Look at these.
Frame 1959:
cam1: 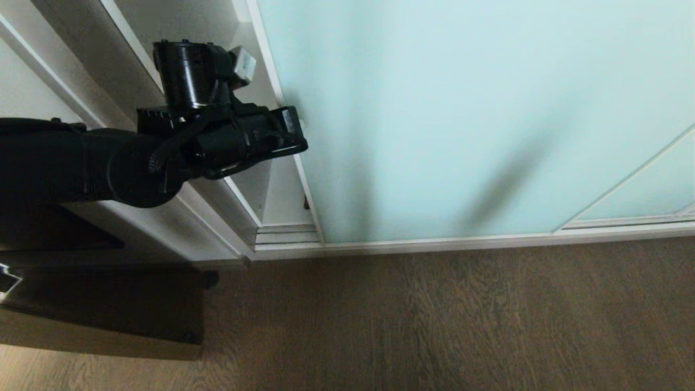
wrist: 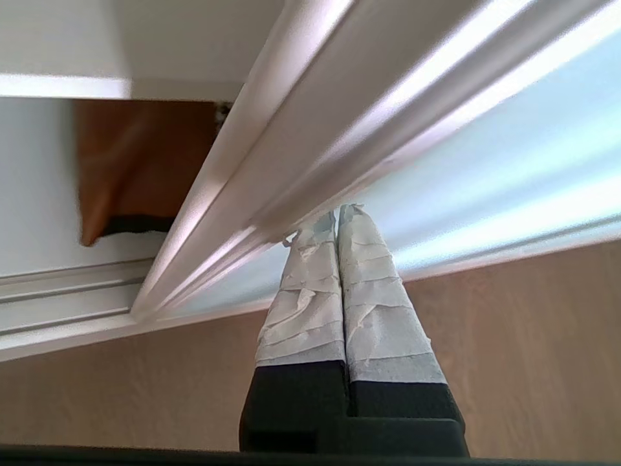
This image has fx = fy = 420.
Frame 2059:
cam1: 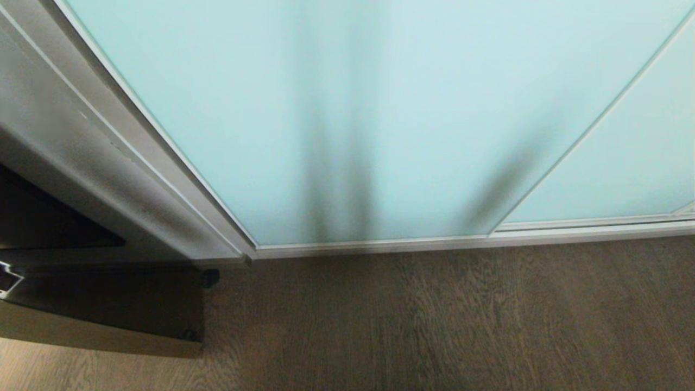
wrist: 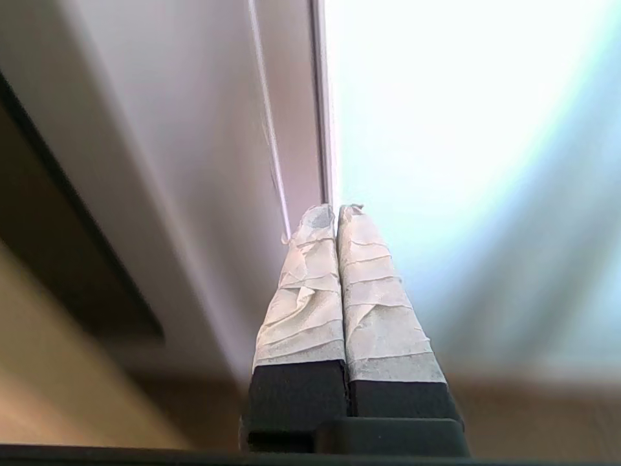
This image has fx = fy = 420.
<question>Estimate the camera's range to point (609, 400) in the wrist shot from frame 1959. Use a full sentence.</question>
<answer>The image puts point (609, 400) in the wrist shot from frame 1959 at a depth of 111.1 centimeters.</answer>
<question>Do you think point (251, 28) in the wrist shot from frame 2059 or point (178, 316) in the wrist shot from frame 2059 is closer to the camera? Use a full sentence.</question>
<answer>Looking at point (251, 28) in the wrist shot from frame 2059 and point (178, 316) in the wrist shot from frame 2059, what sits nearer the lens is point (251, 28) in the wrist shot from frame 2059.</answer>
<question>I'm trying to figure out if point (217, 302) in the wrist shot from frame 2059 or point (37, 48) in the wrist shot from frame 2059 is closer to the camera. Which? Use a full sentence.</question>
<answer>Between point (217, 302) in the wrist shot from frame 2059 and point (37, 48) in the wrist shot from frame 2059, the one closer to the camera is point (37, 48) in the wrist shot from frame 2059.</answer>
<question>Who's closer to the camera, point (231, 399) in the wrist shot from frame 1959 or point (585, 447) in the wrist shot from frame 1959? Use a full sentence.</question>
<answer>From the camera's viewpoint, the closer of point (231, 399) in the wrist shot from frame 1959 and point (585, 447) in the wrist shot from frame 1959 is point (231, 399) in the wrist shot from frame 1959.</answer>
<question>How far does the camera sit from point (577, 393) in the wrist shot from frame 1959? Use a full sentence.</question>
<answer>The range from the camera to point (577, 393) in the wrist shot from frame 1959 is 106.2 centimeters.</answer>
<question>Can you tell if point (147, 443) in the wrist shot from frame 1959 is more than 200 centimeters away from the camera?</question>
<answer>no</answer>
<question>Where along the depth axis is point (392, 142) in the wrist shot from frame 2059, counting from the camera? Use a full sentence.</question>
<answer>From where the picture was taken, point (392, 142) in the wrist shot from frame 2059 is about 48.2 centimeters away.</answer>
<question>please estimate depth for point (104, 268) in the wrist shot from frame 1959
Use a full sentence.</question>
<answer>Along the camera's viewing axis, point (104, 268) in the wrist shot from frame 1959 is 62.4 centimeters out.</answer>
